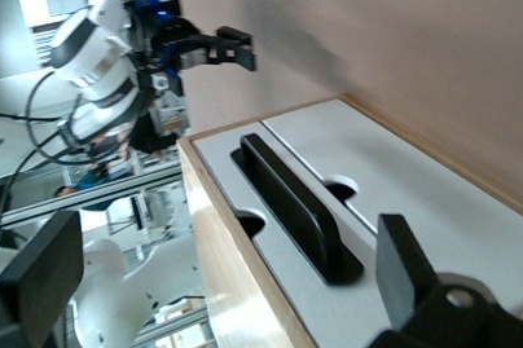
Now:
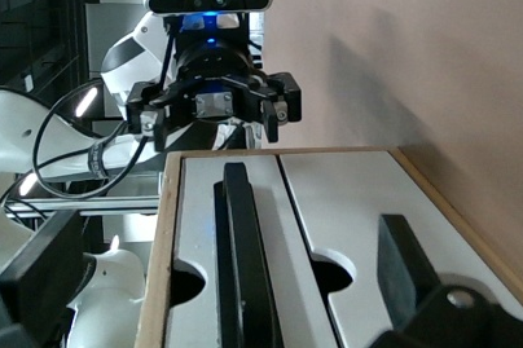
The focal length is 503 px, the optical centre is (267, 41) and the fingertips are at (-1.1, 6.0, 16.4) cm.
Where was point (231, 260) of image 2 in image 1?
[287, 194]
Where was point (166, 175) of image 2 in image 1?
[186, 156]
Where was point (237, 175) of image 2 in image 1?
[255, 140]
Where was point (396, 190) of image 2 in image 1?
[359, 126]
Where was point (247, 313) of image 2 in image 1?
[320, 219]
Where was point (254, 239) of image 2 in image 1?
[294, 178]
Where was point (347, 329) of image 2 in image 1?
[369, 220]
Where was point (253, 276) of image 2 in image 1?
[312, 199]
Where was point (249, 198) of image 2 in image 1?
[272, 154]
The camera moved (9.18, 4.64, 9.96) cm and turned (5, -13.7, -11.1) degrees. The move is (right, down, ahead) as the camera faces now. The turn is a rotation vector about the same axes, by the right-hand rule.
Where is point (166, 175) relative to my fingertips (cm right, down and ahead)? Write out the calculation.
Same point in image 1: (186, 156)
Lens distortion: small
With the camera's turn undone = (186, 156) rotated by (-5, 13.7, 11.1) degrees = (281, 195)
Disparity in x = 281 - 166 = 115 px
Pixels from centre = 281 - 267 = 14 px
Depth = (focal length × move right - pixels from centre × move ahead) / disparity = (503 × 9.18 - 14 × 9.96) / 115 = (4617.54 - 139.44) / 115 = 4478.1 / 115 = 38.9 cm
Right of the camera = (x - centre x) × depth / focal length = (166 - 267) × 38.9 / 503 = -7.8 cm
Down from the camera = (y - centre y) × depth / focal length = (175 - 41) × 38.9 / 503 = 10.4 cm
From the fingertips = (right, down, depth) - fingertips = (-7.8, 10.4, 38.9) - (-1.1, 6.0, 16.4) = (-6.7, 4.4, 22.5) cm
Between the fingers? no
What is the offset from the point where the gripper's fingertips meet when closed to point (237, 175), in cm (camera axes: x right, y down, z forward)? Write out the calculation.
Same point in image 1: (255, 140)
Lens distortion: small
With the camera's turn undone = (255, 140) rotated by (-5, 13.7, 11.1) degrees = (353, 196)
Disparity in x = 353 - 237 = 116 px
Pixels from centre = 353 - 267 = 86 px
Depth = (focal length × move right - pixels from centre × move ahead) / disparity = (503 × 9.18 - 86 × 9.96) / 116 = (4617.54 - 856.56) / 116 = 3760.98 / 116 = 32.4 cm
Right of the camera = (x - centre x) × depth / focal length = (237 - 267) × 32.4 / 503 = -1.9 cm
Down from the camera = (y - centre y) × depth / focal length = (175 - 41) × 32.4 / 503 = 8.6 cm
From the fingertips = (right, down, depth) - fingertips = (-1.9, 8.6, 32.4) - (-1.1, 6.0, 16.4) = (-0.8, 2.6, 16.0) cm
Between the fingers? no
